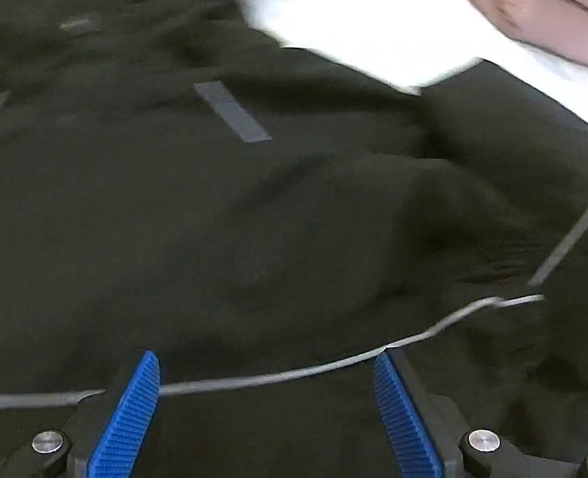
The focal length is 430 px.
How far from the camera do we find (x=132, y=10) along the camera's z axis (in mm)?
233

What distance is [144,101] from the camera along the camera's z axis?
0.214 meters

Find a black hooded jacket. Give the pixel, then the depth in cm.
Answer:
(112, 212), 18.6 cm

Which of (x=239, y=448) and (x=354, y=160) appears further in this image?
(x=354, y=160)

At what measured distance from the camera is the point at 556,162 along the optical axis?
20.8cm

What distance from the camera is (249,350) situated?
0.598 feet

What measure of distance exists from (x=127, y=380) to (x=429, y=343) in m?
0.166

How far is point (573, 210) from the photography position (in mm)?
196

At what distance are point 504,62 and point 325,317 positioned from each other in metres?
0.435

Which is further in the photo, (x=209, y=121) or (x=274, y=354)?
(x=209, y=121)

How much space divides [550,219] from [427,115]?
10.0 cm

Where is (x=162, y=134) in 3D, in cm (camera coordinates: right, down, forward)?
(-6.7, -5.4, 21.2)

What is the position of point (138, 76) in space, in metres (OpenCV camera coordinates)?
(-0.085, -0.090, 0.217)

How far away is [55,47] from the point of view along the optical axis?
0.199 m

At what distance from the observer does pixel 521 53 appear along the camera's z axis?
0.496 meters

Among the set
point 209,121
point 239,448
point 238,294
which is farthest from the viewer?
point 209,121

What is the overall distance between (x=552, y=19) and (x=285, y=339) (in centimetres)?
61.0

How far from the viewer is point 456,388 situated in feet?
0.683
